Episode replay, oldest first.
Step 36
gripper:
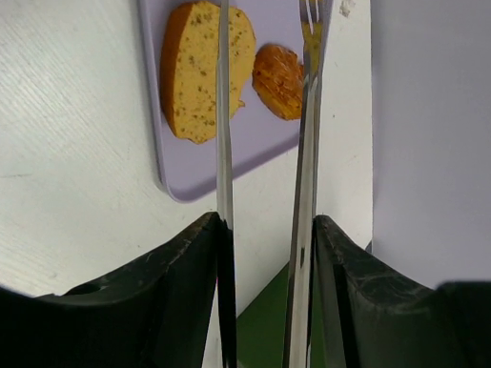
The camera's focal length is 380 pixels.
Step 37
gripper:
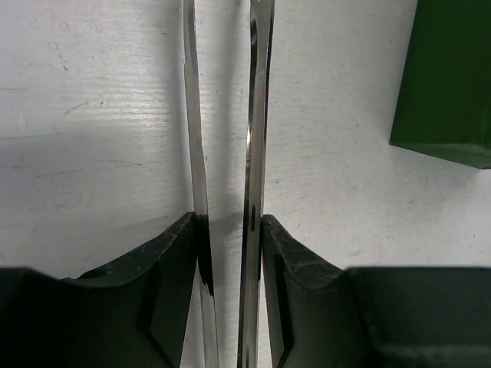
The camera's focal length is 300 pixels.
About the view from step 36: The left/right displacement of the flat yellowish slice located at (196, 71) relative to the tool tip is 2 inches left.
